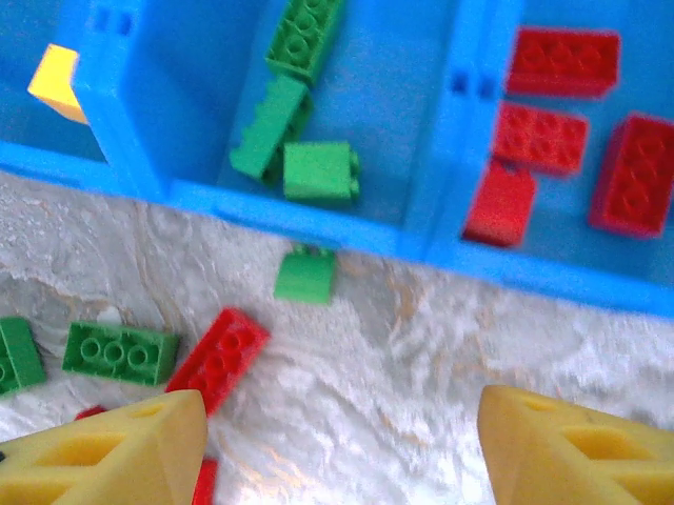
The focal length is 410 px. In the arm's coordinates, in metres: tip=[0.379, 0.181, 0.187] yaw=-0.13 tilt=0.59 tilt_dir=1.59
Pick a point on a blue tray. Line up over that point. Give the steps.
Blue tray: pixel (172, 76)
Where the gripper would land: (368, 347)
Offset right in the image ≈ -0.091 m
Offset up in the image ≈ 0.139 m
Image right, in the arm's axes = (cos(yaw), sin(yaw)) = (cos(-0.13), sin(-0.13)) = (0.992, -0.130)
Image up, in the arm's axes = (-sin(yaw), cos(yaw)) = (0.130, 0.992)
Move = offset right · image right + offset up · image up = -0.091 · (0.992, -0.130) + 0.139 · (0.130, 0.992) = (-0.072, 0.150) m
Target = tip + move = (0.379, 0.181) + (-0.072, 0.150) = (0.307, 0.331) m
Length of the move = √((-0.072)² + 0.150²) = 0.166 m
Lined up before moving (within 0.02 m)? 0.166 ≥ 0.02, so no
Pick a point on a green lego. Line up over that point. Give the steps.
Green lego: pixel (108, 351)
Where the gripper would land: (368, 347)
Offset right in the image ≈ -0.161 m
Offset up in the image ≈ -0.001 m
Image right, in the arm's axes = (cos(yaw), sin(yaw)) = (cos(-0.13), sin(-0.13)) = (0.992, -0.130)
Image up, in the arm's axes = (-sin(yaw), cos(yaw)) = (0.130, 0.992)
Move = offset right · image right + offset up · image up = -0.161 · (0.992, -0.130) + (-0.001) · (0.130, 0.992) = (-0.160, 0.020) m
Target = tip + move = (0.379, 0.181) + (-0.160, 0.020) = (0.219, 0.201) m
Length of the move = √((-0.160)² + 0.020²) = 0.161 m
Lined up before moving (within 0.02 m)? 0.161 ≥ 0.02, so no
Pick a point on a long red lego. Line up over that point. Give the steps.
Long red lego: pixel (633, 194)
Where the gripper would land: (368, 347)
Offset right in the image ≈ 0.153 m
Offset up in the image ≈ 0.085 m
Image right, in the arm's axes = (cos(yaw), sin(yaw)) = (cos(-0.13), sin(-0.13)) = (0.992, -0.130)
Image up, in the arm's axes = (-sin(yaw), cos(yaw)) = (0.130, 0.992)
Move = offset right · image right + offset up · image up = 0.153 · (0.992, -0.130) + 0.085 · (0.130, 0.992) = (0.163, 0.064) m
Target = tip + move = (0.379, 0.181) + (0.163, 0.064) = (0.542, 0.245) m
Length of the move = √(0.163² + 0.064²) = 0.175 m
Lined up before moving (within 0.02 m)? 0.175 ≥ 0.02, so no
